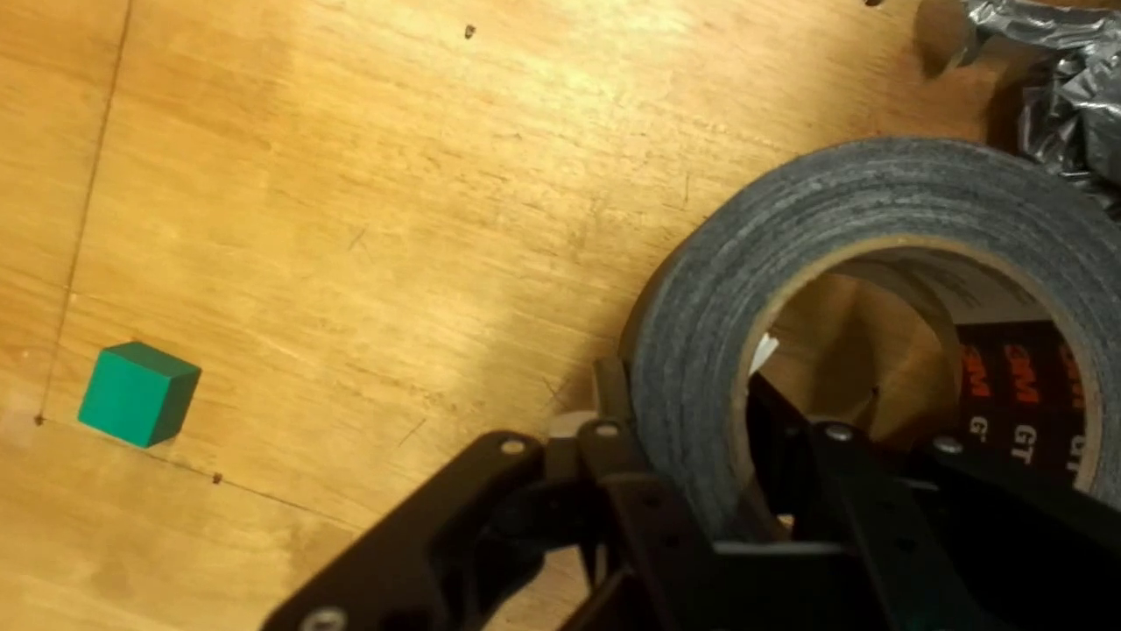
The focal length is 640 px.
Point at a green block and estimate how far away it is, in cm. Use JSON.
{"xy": [137, 394], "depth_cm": 26.4}
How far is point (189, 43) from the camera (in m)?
0.267
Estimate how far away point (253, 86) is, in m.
0.268
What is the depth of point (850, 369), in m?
0.276
